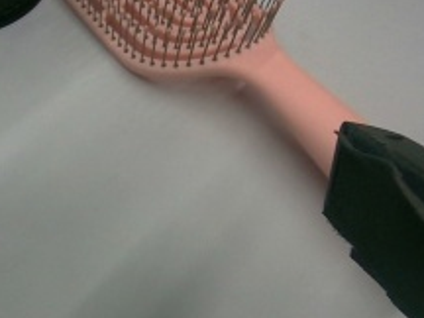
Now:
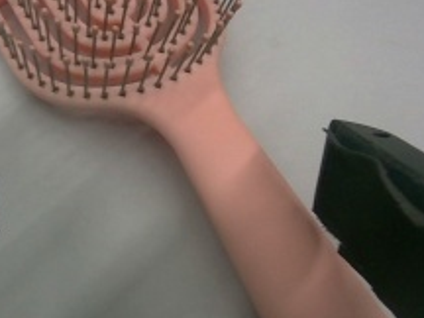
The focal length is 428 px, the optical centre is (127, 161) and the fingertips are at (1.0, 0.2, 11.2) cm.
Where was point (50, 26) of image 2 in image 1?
[148, 31]
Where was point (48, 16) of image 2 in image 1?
[144, 23]
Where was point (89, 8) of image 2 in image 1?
[174, 16]
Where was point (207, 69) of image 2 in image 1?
[268, 40]
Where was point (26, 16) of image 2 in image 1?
[129, 25]
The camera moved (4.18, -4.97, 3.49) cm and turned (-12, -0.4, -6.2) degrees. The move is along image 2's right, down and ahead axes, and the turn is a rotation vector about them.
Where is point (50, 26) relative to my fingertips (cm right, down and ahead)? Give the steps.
Match in image 1: (148, 31)
Lens distortion: small
With the camera's turn undone = (148, 31) rotated by (12, 0.4, 6.2) degrees = (173, -72)
Parallax in x = 173 - 50 = 123 px
Pixels from centre = 173 - 127 = 46 px
Depth = (focal length * move right - pixels from centre * move ahead) / parallax = (428 * 4.18 - 46 * 3.49) / 123 = (1789.04 - 160.54) / 123 = 1628.5 / 123 = 13.2 cm
Right of the camera = (x - centre x) * depth / focal length = (50 - 127) * 13.2 / 428 = -2.4 cm
Down from the camera = (y - centre y) * depth / focal length = (26 - 161) * 13.2 / 428 = -4.2 cm
From the fingertips = (right, down, depth) - fingertips = (-2.4, -4.2, 13.2) - (1.0, 0.2, 11.2) = (-3.4, -4.4, 2.0) cm
Between the fingers? no
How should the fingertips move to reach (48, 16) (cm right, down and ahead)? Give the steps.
Match in image 1: (144, 23)
Lens distortion: small
With the camera's turn undone = (144, 23) rotated by (12, 0.4, 6.2) degrees = (170, -82)
Parallax in x = 170 - 48 = 122 px
Pixels from centre = 170 - 127 = 43 px
Depth = (focal length * move right - pixels from centre * move ahead) / parallax = (428 * 4.18 - 43 * 3.49) / 122 = (1789.04 - 150.07) / 122 = 1638.97 / 122 = 13.4 cm
Right of the camera = (x - centre x) * depth / focal length = (48 - 127) * 13.4 / 428 = -2.5 cm
Down from the camera = (y - centre y) * depth / focal length = (16 - 161) * 13.4 / 428 = -4.5 cm
From the fingertips = (right, down, depth) - fingertips = (-2.5, -4.5, 13.4) - (1.0, 0.2, 11.2) = (-3.5, -4.7, 2.2) cm
Between the fingers? no
